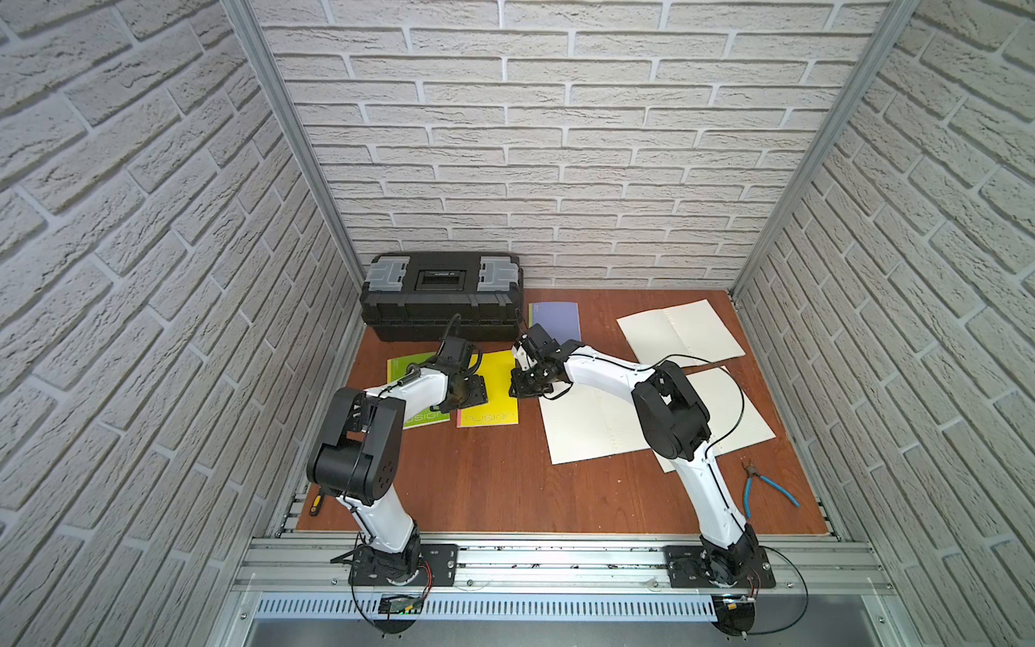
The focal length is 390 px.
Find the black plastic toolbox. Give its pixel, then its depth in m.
(412, 296), 0.971 m
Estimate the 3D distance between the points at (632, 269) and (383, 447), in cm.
94.8
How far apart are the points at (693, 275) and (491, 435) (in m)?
0.80
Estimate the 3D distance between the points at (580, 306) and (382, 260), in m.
0.58
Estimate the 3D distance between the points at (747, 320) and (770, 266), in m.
0.19
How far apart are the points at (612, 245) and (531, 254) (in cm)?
24.1
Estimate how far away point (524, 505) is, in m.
0.83
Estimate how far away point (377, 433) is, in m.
0.49
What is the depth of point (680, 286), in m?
1.27
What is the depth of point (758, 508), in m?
0.83
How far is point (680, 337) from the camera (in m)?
1.11
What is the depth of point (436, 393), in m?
0.66
